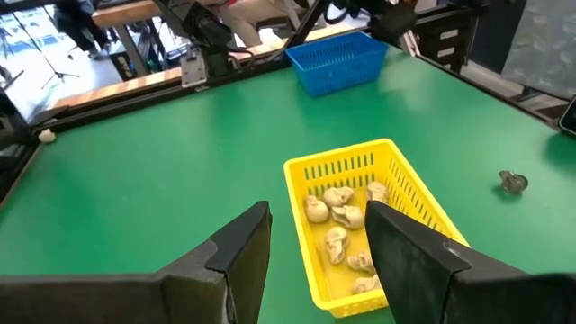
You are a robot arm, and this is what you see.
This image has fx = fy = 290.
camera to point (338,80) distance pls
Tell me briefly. Approximately 19.3in.
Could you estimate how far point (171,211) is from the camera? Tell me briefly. Estimated at 13.4in.
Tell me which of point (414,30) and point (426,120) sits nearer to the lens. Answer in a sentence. Point (426,120) is closer to the camera.
